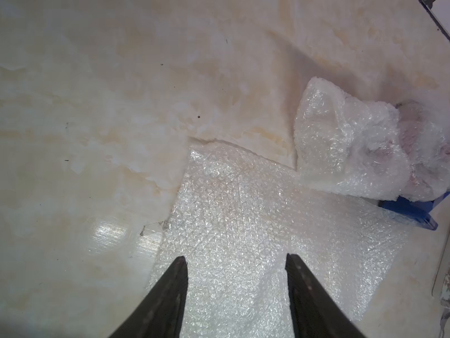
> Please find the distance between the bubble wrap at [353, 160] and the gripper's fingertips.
196 mm
